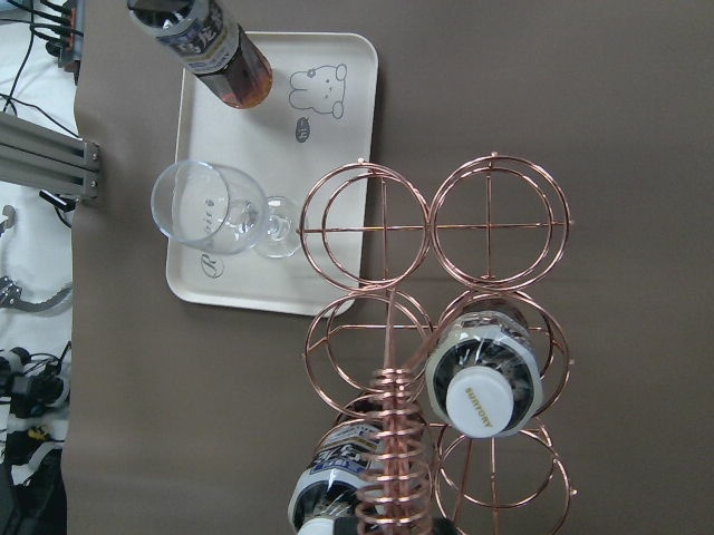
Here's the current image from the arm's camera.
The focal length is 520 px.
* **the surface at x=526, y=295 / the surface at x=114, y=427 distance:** 485 millimetres.
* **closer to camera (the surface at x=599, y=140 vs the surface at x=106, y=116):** The surface at x=599, y=140.
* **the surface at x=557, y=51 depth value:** 524 millimetres.
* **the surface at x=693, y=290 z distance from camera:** 500 millimetres.
